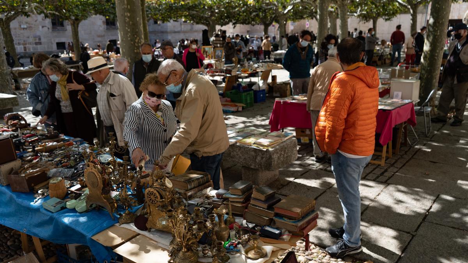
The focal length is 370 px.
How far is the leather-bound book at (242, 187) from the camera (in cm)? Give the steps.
Edge pixels: (231, 194), (251, 182)
True size ≈ 17.7 cm
Apparent size = √((251 - 231)² + (194 - 182)²) = 23 px
Distance = focal length × true size / apparent size = 370 × 17.7 / 23 = 284.7 cm
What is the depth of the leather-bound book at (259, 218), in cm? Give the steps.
Edge pixels: (243, 214), (270, 223)
True size ≈ 20.5 cm
Apparent size = √((270 - 243)² + (223 - 214)²) = 28 px
Distance = focal length × true size / apparent size = 370 × 20.5 / 28 = 270.9 cm
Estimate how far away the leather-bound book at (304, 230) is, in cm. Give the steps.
Edge pixels: (292, 234), (317, 219)
True size ≈ 20.2 cm
Apparent size = √((317 - 292)² + (234 - 219)²) = 29 px
Distance = focal length × true size / apparent size = 370 × 20.2 / 29 = 257.7 cm
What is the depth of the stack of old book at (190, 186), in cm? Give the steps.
Edge pixels: (174, 189), (210, 177)
True size ≈ 30.6 cm
Apparent size = √((210 - 174)² + (189 - 177)²) = 38 px
Distance = focal length × true size / apparent size = 370 × 30.6 / 38 = 297.9 cm
